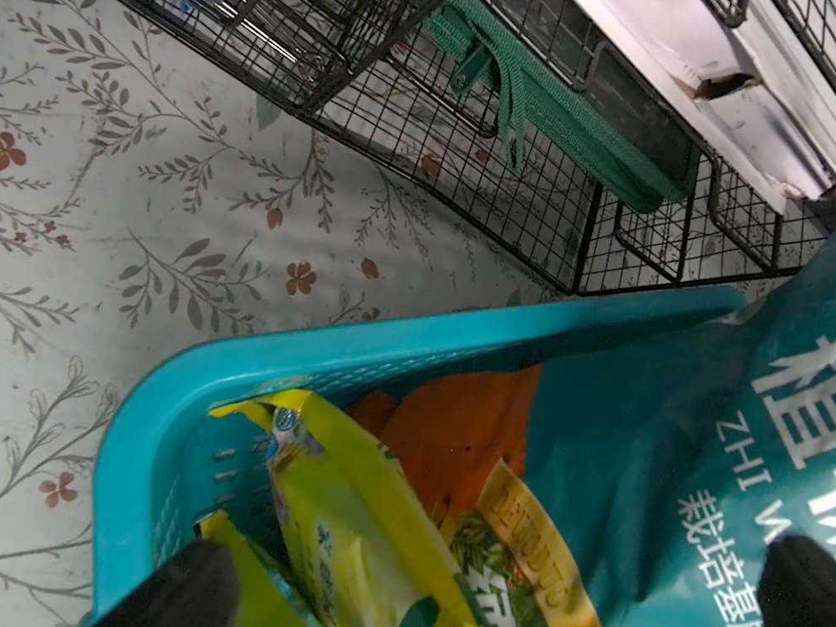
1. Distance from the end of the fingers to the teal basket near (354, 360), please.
11.0 cm
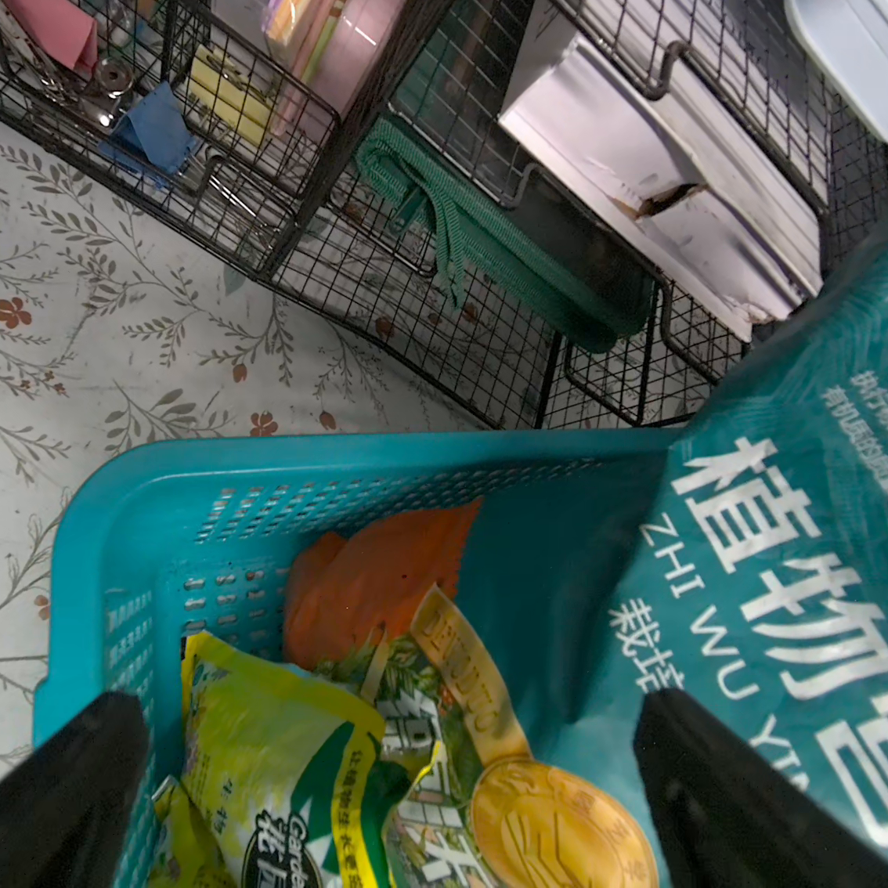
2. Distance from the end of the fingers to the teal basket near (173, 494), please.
11.7 cm
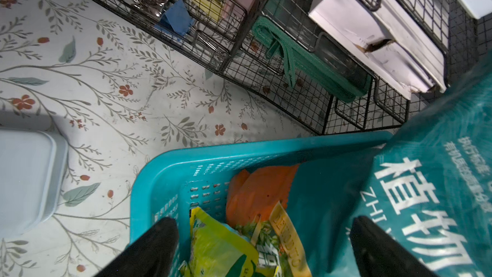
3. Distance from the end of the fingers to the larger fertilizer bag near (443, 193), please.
11.1 cm
